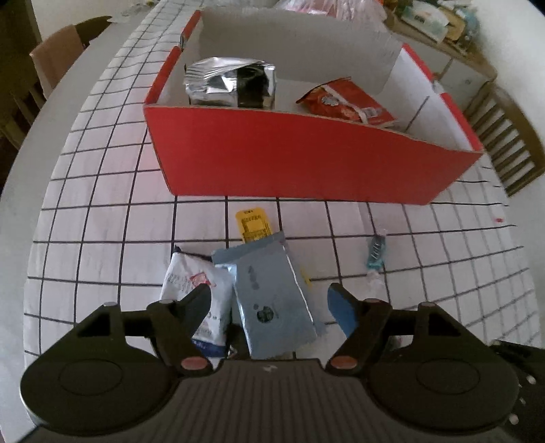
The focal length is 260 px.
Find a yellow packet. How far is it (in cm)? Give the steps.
Location: (253, 224)
Opposite edges: (238, 228), (268, 218)
Apparent size = sqrt((268 - 238)**2 + (228 - 218)**2) = 32 px
Actual size ~ 2.6 cm
Distance from the camera = focal length * actual size / apparent size = 260 * 2.6 / 32 = 21.1 cm
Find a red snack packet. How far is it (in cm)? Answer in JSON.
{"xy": [344, 102], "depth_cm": 25.9}
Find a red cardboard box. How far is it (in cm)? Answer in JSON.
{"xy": [306, 157], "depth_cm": 17.4}
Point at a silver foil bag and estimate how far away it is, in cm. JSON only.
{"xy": [230, 83], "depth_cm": 11.6}
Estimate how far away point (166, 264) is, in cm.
19.7
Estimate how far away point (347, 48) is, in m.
0.268
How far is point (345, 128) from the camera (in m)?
0.143
